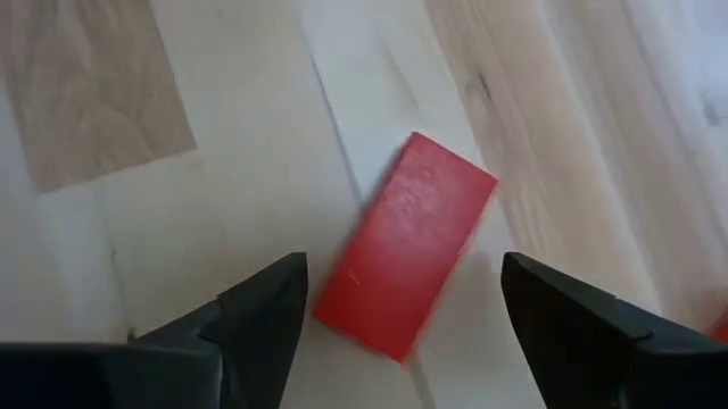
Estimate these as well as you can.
What move in the plane perpendicular to the gripper's axis makes the tool tip face the red block at pixel <398, 260> head-on? Give it in centimeters. Format: JSON Count right and down as positive.
=> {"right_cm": -0.2, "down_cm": -0.6}
